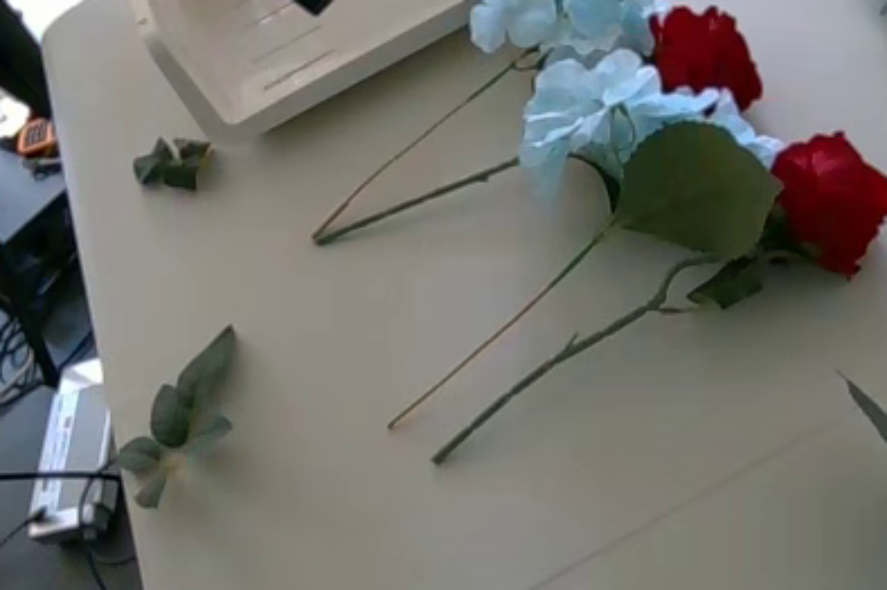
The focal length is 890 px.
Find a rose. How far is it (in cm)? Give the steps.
Position in the image: (829, 197)
Opposite edges: (783, 150), (872, 240)
Span in the image = √((872 - 783)² + (240 - 150)²) = 127 px
Actual span ≈ 7.3 cm
Distance from the camera = focal length × actual span / span in the image = 890 × 7.3 / 127 = 51.2 cm
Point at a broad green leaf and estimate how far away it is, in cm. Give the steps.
Position in the image: (690, 185)
Opposite edges: (626, 162), (769, 210)
Span in the image = √((769 - 626)² + (210 - 162)²) = 151 px
Actual span ≈ 8.8 cm
Distance from the camera = focal length × actual span / span in the image = 890 × 8.8 / 151 = 51.9 cm
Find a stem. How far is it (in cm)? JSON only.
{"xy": [656, 300], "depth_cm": 54.6}
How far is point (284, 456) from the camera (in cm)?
57.9
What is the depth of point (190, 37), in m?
0.785
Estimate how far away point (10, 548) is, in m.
1.558
